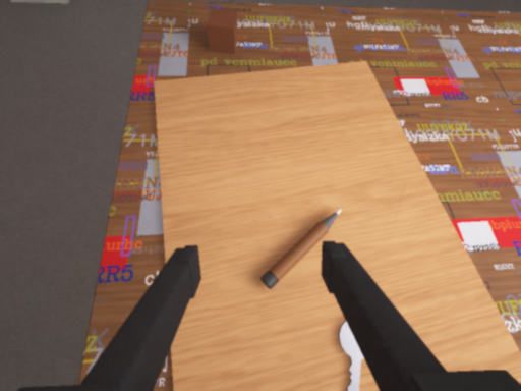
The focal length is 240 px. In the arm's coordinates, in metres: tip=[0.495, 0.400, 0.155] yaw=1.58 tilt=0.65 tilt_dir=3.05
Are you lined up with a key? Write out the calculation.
Key: at (353, 354)
Where the gripper would land, going straight down: (254, 274)
Error right in the image: about 0.070 m
Error up in the image: about -0.058 m
Image right, in the arm's axes = (cos(yaw), sin(yaw)) = (cos(1.58), sin(1.58)) = (-0.009, 1.000)
Image up, in the arm's axes = (-sin(yaw), cos(yaw)) = (-1.000, -0.009)
Move = error right * image right + error up * image up = 0.070 * (-0.009, 1.000) + (-0.058) * (-1.000, -0.009) = (0.057, 0.071) m
New position = tip + move = (0.495, 0.400) + (0.057, 0.071) = (0.552, 0.471) m
Distance to move = sqrt(0.057^2 + 0.071^2) = 0.091 m
Lined up (within 0.02 m)? 0.091 >= 0.02, so no
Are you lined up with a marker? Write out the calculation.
Marker: at (297, 252)
Where the gripper would land, going straight down: (254, 274)
Error right in the image: about 0.034 m
Error up in the image: about 0.015 m
Image right, in the arm's axes = (cos(yaw), sin(yaw)) = (cos(1.58), sin(1.58)) = (-0.009, 1.000)
Image up, in the arm's axes = (-sin(yaw), cos(yaw)) = (-1.000, -0.009)
Move = error right * image right + error up * image up = 0.034 * (-0.009, 1.000) + 0.015 * (-1.000, -0.009) = (-0.015, 0.034) m
New position = tip + move = (0.495, 0.400) + (-0.015, 0.034) = (0.480, 0.434) m
Distance to move = sqrt((-0.015)^2 + 0.034^2) = 0.037 m
Lined up (within 0.02 m)? 0.037 >= 0.02, so no
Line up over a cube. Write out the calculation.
Cube: at (222, 31)
Where the gripper would land, going straight down: (254, 274)
Error right in the image: about -0.031 m
Error up in the image: about 0.258 m
Image right, in the arm's axes = (cos(yaw), sin(yaw)) = (cos(1.58), sin(1.58)) = (-0.009, 1.000)
Image up, in the arm's axes = (-sin(yaw), cos(yaw)) = (-1.000, -0.009)
Move = error right * image right + error up * image up = -0.031 * (-0.009, 1.000) + 0.258 * (-1.000, -0.009) = (-0.258, -0.033) m
New position = tip + move = (0.495, 0.400) + (-0.258, -0.033) = (0.237, 0.367) m
Distance to move = sqrt((-0.258)^2 + (-0.033)^2) = 0.260 m
Lined up before moving (within 0.02 m)? 0.260 >= 0.02, so no
